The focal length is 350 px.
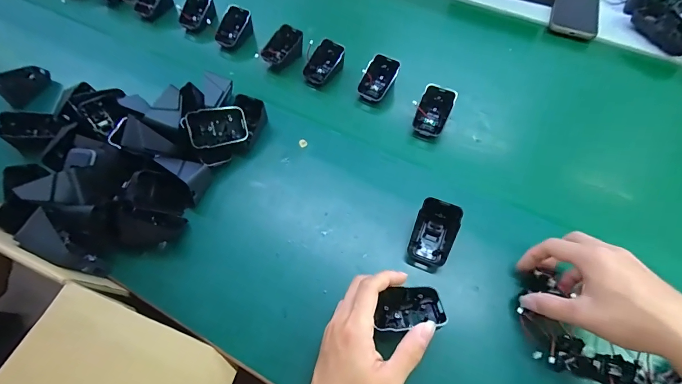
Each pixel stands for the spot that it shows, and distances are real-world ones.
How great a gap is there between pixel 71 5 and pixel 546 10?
2.934 feet

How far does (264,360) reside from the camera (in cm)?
35.4

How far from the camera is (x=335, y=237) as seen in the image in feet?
1.333

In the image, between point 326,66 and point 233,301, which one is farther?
point 326,66

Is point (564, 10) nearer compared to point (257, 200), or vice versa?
point (257, 200)

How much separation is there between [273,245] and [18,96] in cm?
43.3

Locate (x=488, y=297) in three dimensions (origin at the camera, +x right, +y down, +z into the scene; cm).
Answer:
(15.7, 11.2, 37.0)

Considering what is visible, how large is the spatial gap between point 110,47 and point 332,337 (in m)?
0.776

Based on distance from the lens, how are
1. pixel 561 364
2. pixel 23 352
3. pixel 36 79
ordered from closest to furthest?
pixel 23 352, pixel 561 364, pixel 36 79

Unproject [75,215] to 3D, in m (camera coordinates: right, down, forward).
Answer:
(-0.279, 0.025, 0.366)

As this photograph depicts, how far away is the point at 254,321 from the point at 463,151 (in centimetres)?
34.2

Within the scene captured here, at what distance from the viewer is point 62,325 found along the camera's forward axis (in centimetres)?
28.8

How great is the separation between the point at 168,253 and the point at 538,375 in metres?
0.407

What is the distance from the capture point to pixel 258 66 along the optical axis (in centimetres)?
56.8

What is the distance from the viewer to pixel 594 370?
332 millimetres

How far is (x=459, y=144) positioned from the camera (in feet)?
1.586

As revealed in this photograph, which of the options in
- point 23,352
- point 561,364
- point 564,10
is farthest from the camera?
point 564,10

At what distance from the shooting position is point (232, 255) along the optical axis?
15.75 inches

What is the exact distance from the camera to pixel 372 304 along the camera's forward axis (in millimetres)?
304

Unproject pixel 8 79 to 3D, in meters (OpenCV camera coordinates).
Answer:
(-0.463, -0.156, 0.484)

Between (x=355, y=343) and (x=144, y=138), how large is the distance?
0.333 m

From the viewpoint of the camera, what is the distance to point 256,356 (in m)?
0.357

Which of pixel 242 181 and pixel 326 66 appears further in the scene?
pixel 326 66
